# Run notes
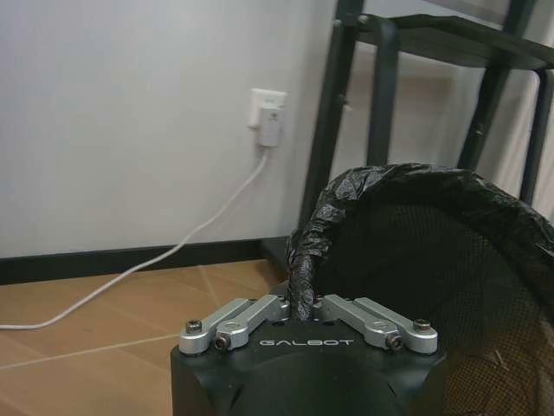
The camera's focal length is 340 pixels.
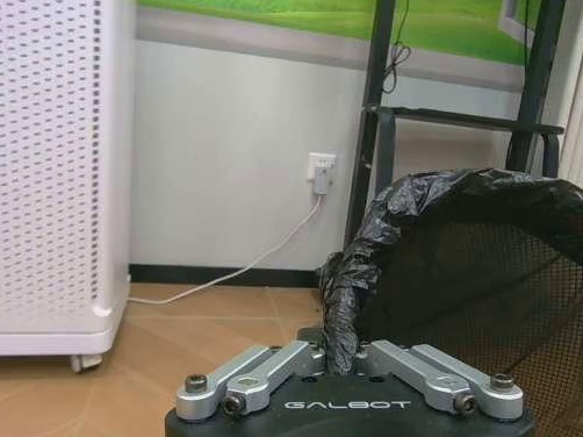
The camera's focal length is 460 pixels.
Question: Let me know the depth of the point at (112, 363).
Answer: around 958 mm

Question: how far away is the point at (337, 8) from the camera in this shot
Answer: around 1323 mm

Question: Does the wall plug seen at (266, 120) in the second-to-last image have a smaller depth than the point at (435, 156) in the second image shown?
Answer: yes

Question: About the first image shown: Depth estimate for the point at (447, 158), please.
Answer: around 1104 mm

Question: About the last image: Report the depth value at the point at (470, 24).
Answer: around 1405 mm

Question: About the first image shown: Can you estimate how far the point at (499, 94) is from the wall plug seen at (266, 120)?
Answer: around 652 mm

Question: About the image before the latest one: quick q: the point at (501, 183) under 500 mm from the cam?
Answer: no

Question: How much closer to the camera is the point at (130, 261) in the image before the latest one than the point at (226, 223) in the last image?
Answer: 625 mm

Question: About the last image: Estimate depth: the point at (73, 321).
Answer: around 853 mm

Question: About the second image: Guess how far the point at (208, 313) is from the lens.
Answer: around 1237 mm

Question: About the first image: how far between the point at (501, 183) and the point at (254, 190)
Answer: around 752 mm

